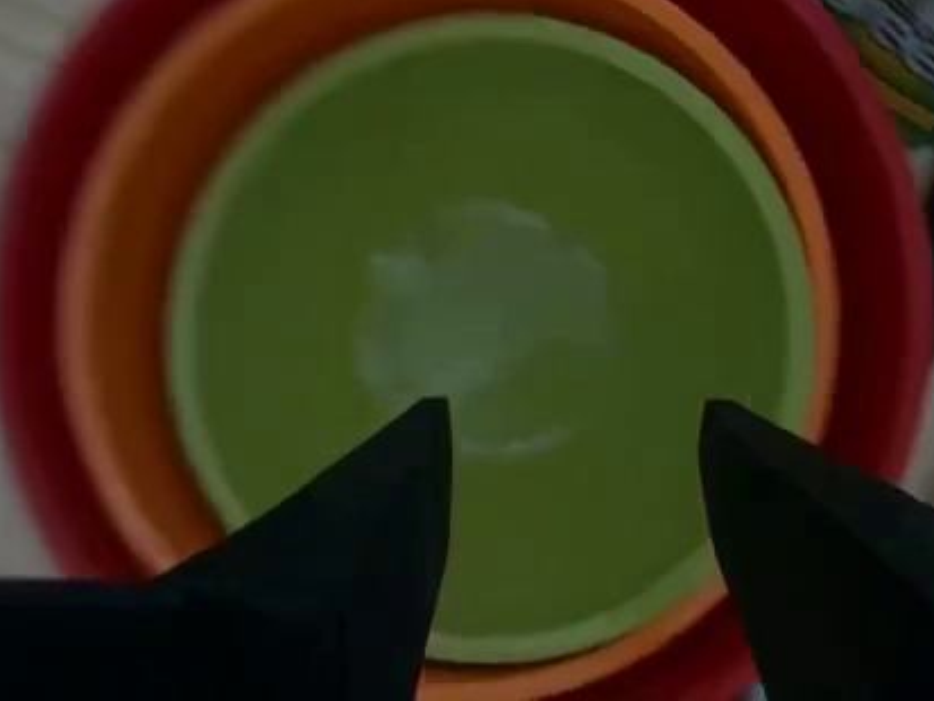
Quick check: is the lime green bowl at (487, 317) on the right side of the gripper? (Y/N) N
Which direction, right or left, would a robot push the orange bowl at (145, 227) to get it to the lime green bowl at (487, 317)? right
